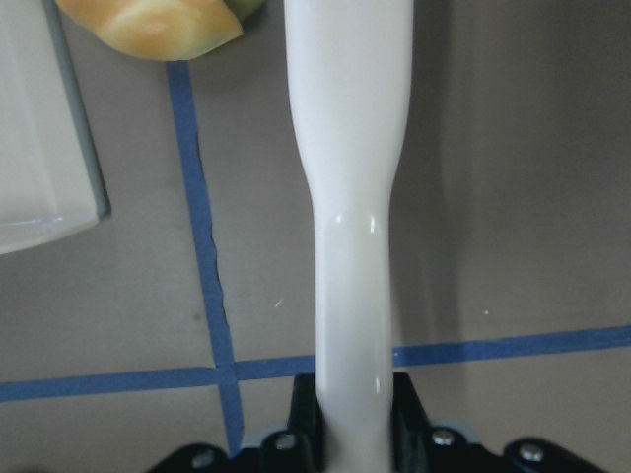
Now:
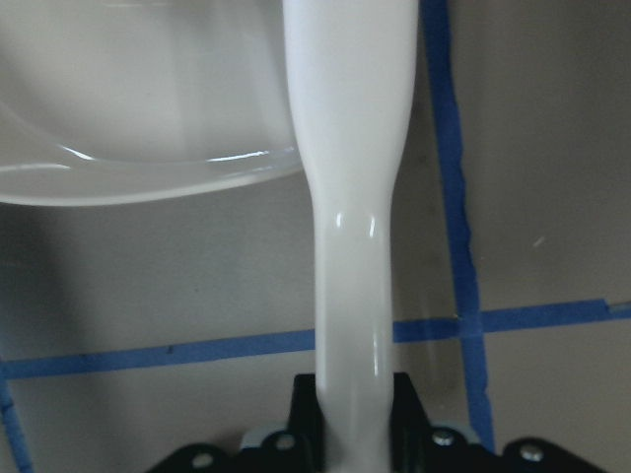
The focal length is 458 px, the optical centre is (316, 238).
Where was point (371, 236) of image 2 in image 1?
moved
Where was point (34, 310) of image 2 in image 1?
out of view
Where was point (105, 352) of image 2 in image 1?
out of view
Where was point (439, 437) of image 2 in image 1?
on the gripper
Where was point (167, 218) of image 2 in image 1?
out of view
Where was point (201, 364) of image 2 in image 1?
out of view
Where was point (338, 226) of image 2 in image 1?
moved
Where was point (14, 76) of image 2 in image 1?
out of view
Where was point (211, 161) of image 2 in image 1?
out of view
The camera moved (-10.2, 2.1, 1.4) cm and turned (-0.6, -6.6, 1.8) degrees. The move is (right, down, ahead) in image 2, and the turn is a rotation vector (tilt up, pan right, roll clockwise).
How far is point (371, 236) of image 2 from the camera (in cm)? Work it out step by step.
In image 1: it moved, so can't triangulate
Estimated depth ≈ 13.2 cm
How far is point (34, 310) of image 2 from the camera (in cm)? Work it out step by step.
In image 1: out of view, so can't triangulate
Estimated depth ≈ 25.4 cm
